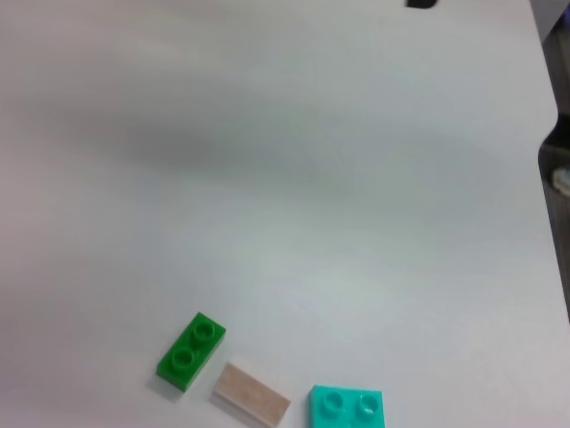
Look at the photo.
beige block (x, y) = (x=252, y=399)
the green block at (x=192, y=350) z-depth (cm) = 25.1
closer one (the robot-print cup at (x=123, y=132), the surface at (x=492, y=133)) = no robot-print cup in view
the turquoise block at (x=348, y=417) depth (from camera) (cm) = 24.9
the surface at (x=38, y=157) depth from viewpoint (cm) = 30.5
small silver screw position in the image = not in the image
